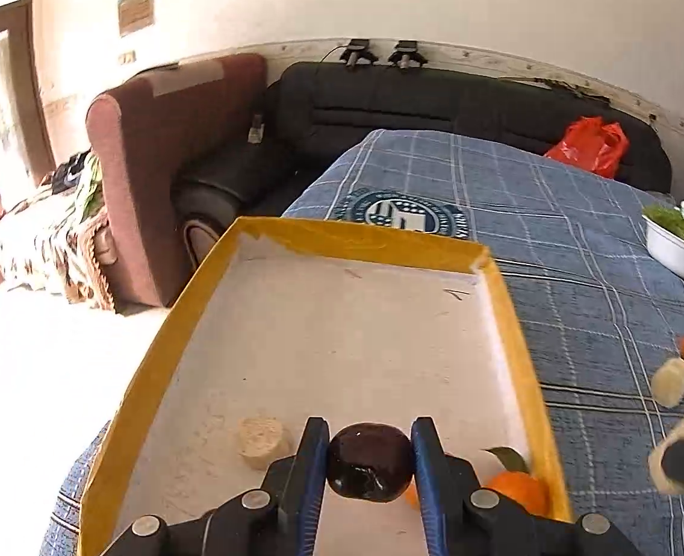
[request] Which one is closer to the lens, the point at column 451, row 518 or the point at column 171, row 343, in this image? Tell me briefly.
[reply] That would be the point at column 451, row 518.
[request] Which one is closer to the lens, the point at column 314, row 243 or the point at column 212, row 197, in this image? Tell me briefly.
[reply] That would be the point at column 314, row 243.
[request] Looking at this photo, what's the depth of the point at column 413, row 44? No need to be exact. Tell me briefly.
[reply] Estimated at 1.4 meters.
[request] How far is the point at column 124, row 346 from me, looking through this camera? No need to be exact. Tell me briefly.
[reply] Maybe 1.3 meters.
[request] Depth of the point at column 369, row 17 from the viewer? No need to be exact. Tell me briefly.
[reply] Maybe 1.4 meters.
[request] what's the real distance the point at column 413, row 44 to the point at column 451, row 518
No need to be exact. Tell me briefly.
[reply] About 1.8 meters apart.
[request] dist the point at column 212, row 197 to the point at column 171, row 343? No need to be exact. Tell me briefly.
[reply] I'd say 1.1 meters.
